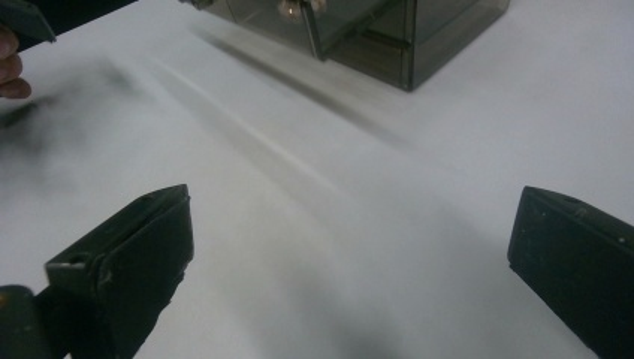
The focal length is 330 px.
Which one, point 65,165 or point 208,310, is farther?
point 65,165

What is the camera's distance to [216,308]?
16.3 cm

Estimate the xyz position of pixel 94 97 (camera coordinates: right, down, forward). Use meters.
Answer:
(-0.215, -0.079, 0.313)

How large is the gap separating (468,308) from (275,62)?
0.247m

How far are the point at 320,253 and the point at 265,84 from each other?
0.165 metres

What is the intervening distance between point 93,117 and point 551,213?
0.342 m

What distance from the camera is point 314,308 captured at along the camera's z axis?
0.154 metres

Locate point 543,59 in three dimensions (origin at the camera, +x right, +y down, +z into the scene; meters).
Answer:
(0.164, -0.086, 0.232)

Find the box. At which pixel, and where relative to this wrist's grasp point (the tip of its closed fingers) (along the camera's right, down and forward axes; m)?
[359,29], offset (0.014, -0.085, 0.058)

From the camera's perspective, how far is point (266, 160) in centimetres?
22.0

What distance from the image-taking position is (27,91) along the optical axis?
0.305m

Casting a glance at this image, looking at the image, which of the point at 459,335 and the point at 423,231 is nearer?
the point at 459,335

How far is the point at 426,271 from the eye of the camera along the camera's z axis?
0.508 ft

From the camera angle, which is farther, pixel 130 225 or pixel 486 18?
pixel 486 18

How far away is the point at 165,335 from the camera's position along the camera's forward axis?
0.159 metres

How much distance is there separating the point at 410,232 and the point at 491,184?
0.054m

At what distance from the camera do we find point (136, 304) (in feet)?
0.213

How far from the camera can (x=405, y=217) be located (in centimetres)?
17.5
